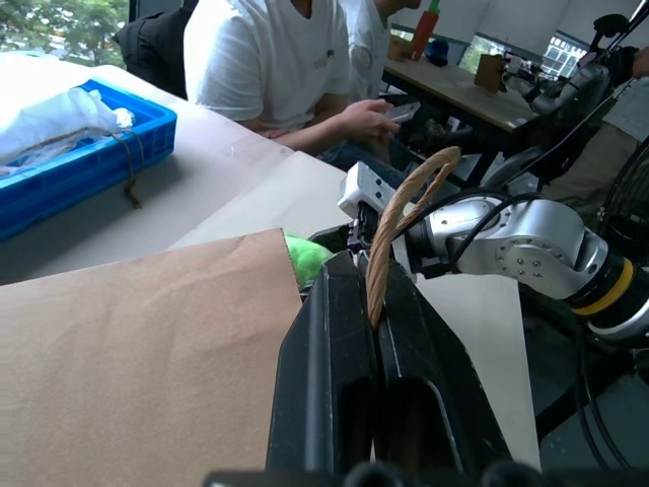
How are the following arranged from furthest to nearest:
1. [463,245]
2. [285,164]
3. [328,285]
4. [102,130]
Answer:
[285,164], [102,130], [463,245], [328,285]

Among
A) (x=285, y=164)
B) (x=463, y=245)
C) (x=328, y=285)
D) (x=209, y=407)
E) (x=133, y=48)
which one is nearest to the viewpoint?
(x=328, y=285)

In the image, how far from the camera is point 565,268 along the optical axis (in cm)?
29.8

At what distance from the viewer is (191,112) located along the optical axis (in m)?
0.668

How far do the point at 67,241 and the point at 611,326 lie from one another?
18.54 inches

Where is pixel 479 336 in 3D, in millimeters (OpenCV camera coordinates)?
(168, 97, 428)

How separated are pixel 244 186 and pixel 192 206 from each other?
91mm

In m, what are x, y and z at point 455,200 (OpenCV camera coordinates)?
(0.112, -0.038, 0.336)

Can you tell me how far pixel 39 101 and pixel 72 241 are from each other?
136 mm

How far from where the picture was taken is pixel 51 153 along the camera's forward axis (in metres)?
0.365

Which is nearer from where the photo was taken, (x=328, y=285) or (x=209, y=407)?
(x=328, y=285)

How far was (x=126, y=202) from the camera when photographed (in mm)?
425

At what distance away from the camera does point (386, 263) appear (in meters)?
0.074

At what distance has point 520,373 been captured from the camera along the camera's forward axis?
1.313ft

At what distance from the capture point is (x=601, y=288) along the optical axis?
0.304 meters

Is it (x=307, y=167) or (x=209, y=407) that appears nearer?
(x=209, y=407)

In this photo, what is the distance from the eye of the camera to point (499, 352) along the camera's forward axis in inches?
16.41

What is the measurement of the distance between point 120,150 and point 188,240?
122 millimetres

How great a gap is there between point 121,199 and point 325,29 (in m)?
0.632

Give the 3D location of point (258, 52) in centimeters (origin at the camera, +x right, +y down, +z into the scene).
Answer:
(-12.7, -37.9, 77.4)

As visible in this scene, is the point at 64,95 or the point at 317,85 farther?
the point at 317,85

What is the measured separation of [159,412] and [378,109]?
776mm

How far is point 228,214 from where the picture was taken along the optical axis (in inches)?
18.41
